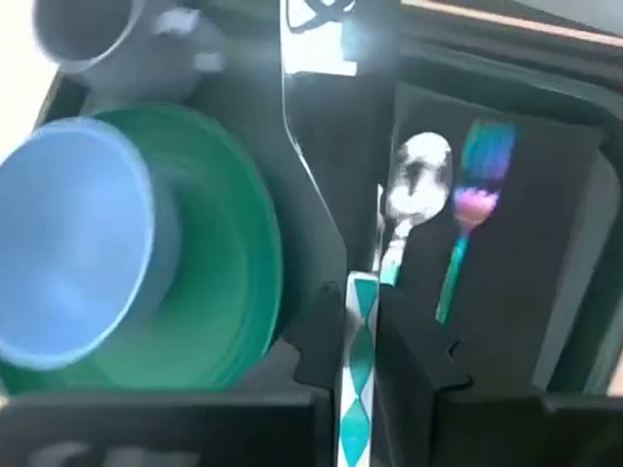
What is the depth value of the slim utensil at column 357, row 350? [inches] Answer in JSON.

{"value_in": 3.7}

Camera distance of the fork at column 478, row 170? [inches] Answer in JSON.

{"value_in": 10.1}

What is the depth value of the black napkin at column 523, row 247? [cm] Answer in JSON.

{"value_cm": 24.3}

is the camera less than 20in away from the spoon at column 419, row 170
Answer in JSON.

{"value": true}

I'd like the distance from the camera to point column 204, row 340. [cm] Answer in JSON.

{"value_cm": 29.7}

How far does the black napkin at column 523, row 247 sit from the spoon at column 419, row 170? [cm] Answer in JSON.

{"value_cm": 7.7}

